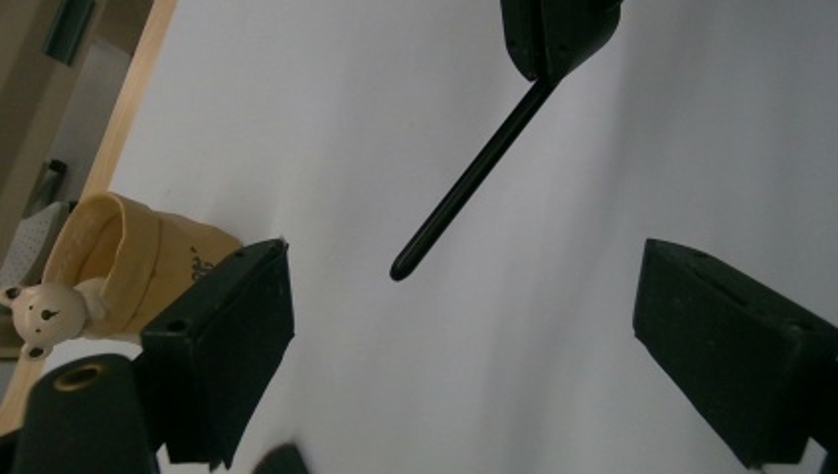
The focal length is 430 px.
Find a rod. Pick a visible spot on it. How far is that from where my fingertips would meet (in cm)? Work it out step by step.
Where the fingertips would meet: pixel (456, 265), depth ~ 11.4 cm
Rod: pixel (457, 196), depth ~ 11.7 cm
Forward = object depth - fingertip depth = 11.7 - 11.4 = 0.3 cm
Right of the fingertips ~ 0.1 cm
Down from the fingertips ~ -1.8 cm
Distance = sqrt(forward**2 + right**2 + down**2) = sqrt(0.3**2 + 0.1**2 + (-1.8)**2) = 1.8 cm
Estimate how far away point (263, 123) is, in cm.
30.6
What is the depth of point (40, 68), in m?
1.155
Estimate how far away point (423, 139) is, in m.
0.237
